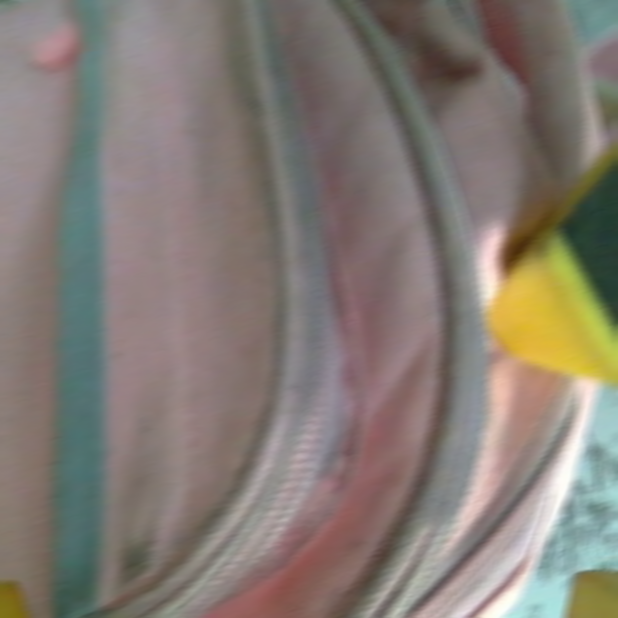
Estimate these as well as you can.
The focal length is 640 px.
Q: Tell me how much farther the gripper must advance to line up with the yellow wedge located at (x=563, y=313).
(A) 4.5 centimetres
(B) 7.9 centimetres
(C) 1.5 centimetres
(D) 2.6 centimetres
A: A
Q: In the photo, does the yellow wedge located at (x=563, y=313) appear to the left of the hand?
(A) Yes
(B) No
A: B
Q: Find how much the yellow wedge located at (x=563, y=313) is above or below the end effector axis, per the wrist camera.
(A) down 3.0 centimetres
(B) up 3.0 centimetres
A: B
